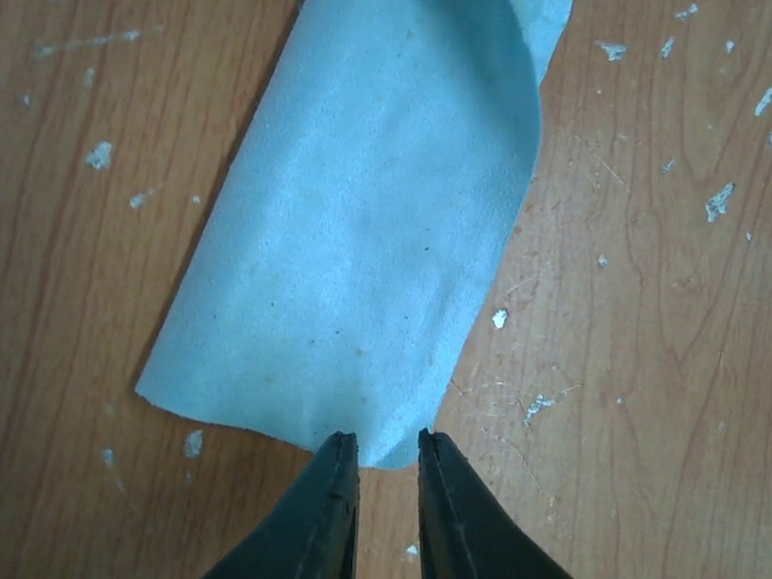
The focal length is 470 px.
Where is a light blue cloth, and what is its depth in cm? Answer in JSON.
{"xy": [339, 278], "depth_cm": 11.3}
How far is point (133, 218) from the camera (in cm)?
10.4
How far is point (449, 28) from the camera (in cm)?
11.7
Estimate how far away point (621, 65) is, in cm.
12.9
